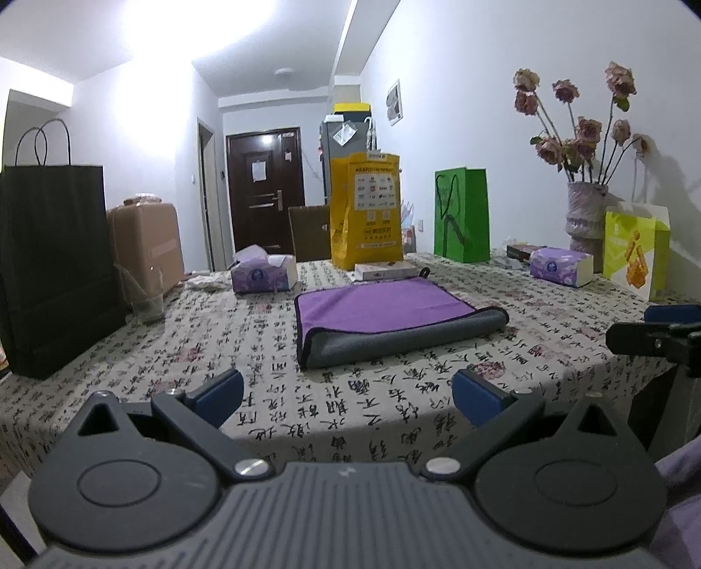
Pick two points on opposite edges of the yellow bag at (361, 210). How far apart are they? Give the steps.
Real size ≈ 19.4 cm
Opposite edges: (330, 212), (399, 209)
Size in the image = sqrt((399 - 330)^2 + (212 - 209)^2) = 69 px
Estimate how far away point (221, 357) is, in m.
0.413
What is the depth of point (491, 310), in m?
0.449
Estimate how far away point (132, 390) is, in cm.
32.4
